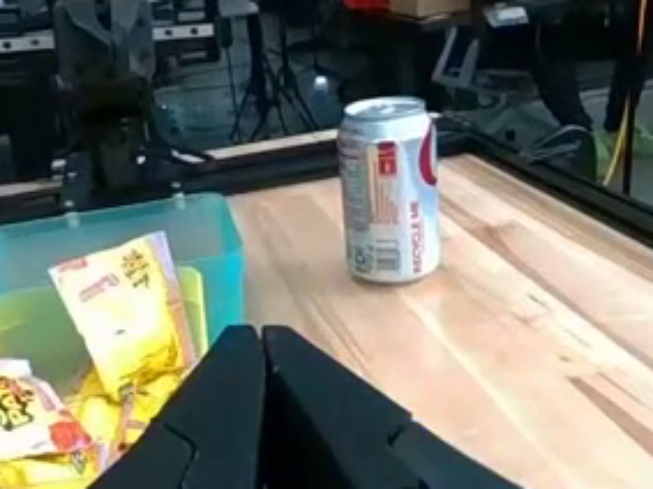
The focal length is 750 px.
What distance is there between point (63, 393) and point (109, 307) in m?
0.062

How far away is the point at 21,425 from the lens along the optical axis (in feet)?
1.010

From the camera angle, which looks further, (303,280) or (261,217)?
(261,217)

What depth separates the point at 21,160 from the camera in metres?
1.132

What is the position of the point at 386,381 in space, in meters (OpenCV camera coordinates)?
(0.032, 0.078, 0.437)

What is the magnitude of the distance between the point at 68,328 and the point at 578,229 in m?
0.395

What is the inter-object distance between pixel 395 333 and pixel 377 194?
9.4cm

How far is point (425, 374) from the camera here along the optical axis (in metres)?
0.441

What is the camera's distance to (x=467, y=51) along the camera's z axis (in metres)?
3.351

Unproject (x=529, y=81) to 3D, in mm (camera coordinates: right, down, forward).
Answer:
(926, -762, 3679)

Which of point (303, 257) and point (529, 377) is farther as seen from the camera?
point (303, 257)

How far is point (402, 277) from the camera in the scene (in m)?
0.538

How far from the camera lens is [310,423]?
7.6cm

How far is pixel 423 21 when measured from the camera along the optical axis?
2.630 meters

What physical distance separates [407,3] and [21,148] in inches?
74.11

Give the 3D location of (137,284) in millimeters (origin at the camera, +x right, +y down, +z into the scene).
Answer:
(-107, 23, 411)

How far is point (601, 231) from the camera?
0.606 meters

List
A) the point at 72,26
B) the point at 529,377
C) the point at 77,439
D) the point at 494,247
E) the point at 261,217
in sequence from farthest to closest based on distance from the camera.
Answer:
the point at 261,217 > the point at 494,247 > the point at 72,26 > the point at 529,377 > the point at 77,439

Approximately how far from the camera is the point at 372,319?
19.81 inches

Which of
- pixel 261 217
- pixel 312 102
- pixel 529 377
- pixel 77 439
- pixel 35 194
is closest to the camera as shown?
pixel 77 439

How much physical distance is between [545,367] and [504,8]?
2320 millimetres

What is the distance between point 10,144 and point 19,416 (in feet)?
3.097

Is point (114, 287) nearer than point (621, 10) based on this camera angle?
Yes
